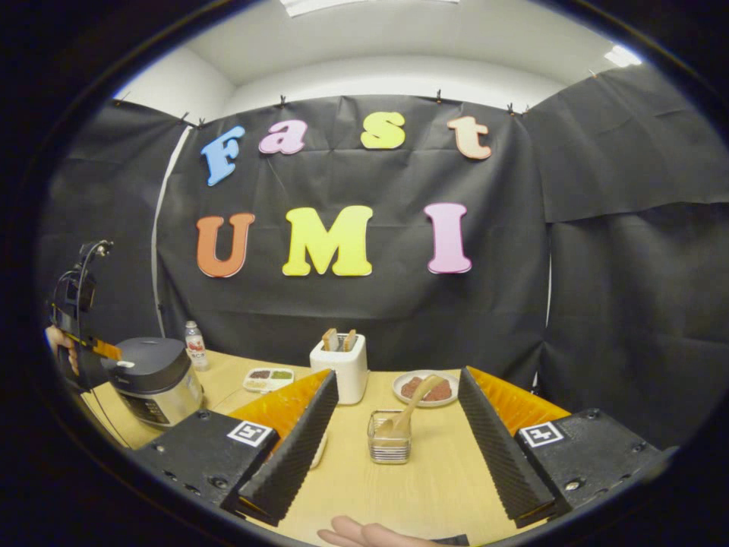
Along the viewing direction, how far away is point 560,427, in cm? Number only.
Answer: 5
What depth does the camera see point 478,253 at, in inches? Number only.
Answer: 34
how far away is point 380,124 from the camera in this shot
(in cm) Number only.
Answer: 96
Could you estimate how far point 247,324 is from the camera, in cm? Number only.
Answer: 95
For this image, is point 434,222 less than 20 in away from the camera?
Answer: no
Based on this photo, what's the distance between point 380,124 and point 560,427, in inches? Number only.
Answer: 49
